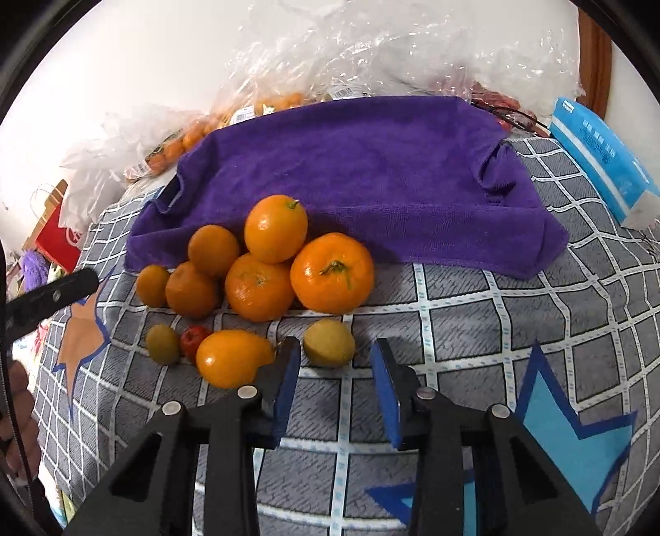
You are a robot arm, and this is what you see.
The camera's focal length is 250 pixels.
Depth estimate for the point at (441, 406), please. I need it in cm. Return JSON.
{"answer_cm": 6.8}

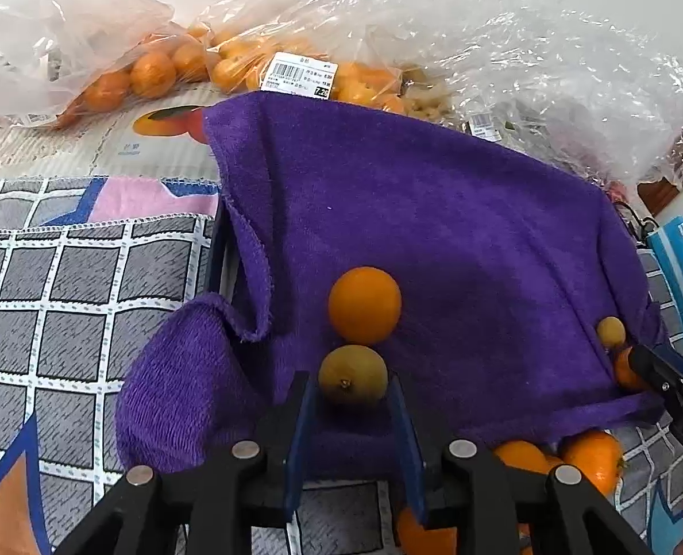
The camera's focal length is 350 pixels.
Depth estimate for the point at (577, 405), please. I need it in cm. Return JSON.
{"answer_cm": 17.7}

